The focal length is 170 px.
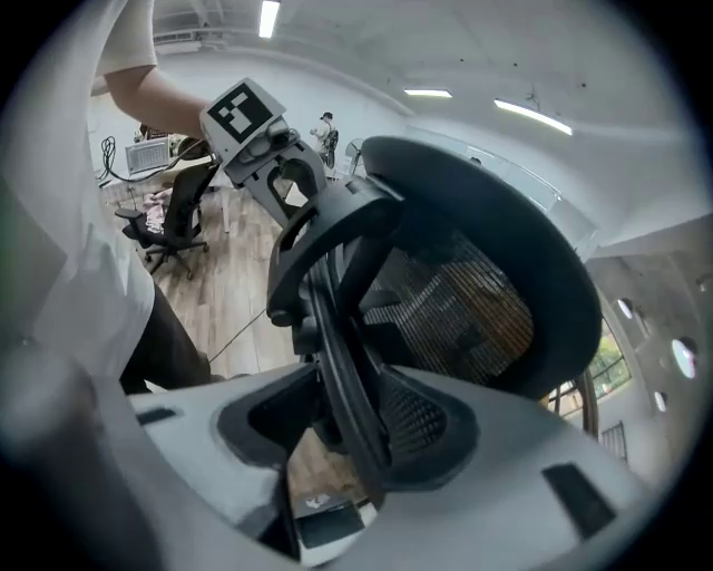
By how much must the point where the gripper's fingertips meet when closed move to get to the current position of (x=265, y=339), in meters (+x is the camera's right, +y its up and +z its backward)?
(-0.549, -0.305, -0.890)

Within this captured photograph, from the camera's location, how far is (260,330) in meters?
1.02

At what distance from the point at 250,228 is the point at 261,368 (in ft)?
5.12

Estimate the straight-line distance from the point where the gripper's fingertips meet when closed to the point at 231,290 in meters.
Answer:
1.37

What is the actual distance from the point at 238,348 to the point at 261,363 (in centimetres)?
17.1

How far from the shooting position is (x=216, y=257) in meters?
1.27

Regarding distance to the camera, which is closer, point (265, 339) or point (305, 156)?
point (305, 156)

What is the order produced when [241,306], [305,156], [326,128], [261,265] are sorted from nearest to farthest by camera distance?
1. [305,156]
2. [241,306]
3. [261,265]
4. [326,128]

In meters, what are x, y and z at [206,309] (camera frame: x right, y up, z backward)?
(-1.009, -0.173, -0.954)

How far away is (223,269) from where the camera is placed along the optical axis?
122.1cm

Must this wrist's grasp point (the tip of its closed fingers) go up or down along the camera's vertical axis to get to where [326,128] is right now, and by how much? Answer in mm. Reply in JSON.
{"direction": "up", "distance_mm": 3833}

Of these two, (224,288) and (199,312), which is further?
(224,288)

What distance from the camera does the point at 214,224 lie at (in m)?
1.54

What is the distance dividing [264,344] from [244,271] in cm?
68.3

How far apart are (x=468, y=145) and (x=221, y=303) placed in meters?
4.96

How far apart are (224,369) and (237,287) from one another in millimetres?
634

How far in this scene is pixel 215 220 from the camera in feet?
5.25

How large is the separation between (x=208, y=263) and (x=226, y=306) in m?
0.51

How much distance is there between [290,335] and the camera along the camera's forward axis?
3.557ft

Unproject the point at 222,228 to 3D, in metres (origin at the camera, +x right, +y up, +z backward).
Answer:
(-1.436, 0.632, -1.549)

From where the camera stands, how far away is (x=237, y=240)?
1.51 meters

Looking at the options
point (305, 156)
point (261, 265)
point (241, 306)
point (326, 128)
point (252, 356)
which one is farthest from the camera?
point (326, 128)

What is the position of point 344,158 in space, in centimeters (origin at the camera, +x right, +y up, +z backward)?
(-17.2, 347.2, -399.2)

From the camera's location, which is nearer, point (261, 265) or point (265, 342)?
point (265, 342)

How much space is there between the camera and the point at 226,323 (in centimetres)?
95.6

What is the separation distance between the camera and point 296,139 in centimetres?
17.7
